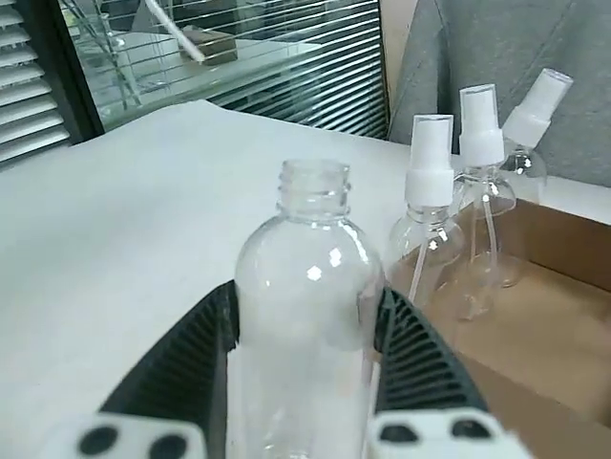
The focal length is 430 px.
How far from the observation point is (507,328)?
0.286 meters

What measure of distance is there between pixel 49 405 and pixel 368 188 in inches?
13.24

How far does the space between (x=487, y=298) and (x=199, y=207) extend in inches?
11.94

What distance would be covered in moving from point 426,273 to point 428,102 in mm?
335

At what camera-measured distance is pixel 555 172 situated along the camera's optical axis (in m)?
0.422

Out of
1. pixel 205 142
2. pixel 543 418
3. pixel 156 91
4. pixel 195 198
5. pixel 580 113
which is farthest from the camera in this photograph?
pixel 156 91

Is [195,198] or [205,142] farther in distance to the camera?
[205,142]

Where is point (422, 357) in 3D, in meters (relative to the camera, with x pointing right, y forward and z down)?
(0.024, 0.098, 0.029)

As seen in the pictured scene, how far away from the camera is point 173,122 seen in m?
0.710

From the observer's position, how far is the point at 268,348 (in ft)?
0.408

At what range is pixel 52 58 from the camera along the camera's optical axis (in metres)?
0.611

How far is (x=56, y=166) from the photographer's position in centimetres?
59.0

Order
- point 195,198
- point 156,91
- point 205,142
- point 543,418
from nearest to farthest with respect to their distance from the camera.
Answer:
point 543,418
point 195,198
point 205,142
point 156,91

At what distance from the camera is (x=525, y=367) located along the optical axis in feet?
0.857

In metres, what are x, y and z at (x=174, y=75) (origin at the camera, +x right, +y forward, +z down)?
(-0.261, 0.800, -0.286)

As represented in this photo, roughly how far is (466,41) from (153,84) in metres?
0.554

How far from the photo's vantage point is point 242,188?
49.0 centimetres

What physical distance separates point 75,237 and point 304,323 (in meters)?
0.390

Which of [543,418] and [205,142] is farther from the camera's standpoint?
[205,142]

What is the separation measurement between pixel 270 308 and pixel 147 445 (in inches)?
2.15

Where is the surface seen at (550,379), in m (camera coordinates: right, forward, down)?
(0.138, 0.253, 0.087)

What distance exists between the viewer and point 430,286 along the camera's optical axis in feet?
0.722

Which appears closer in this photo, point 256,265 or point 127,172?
point 256,265
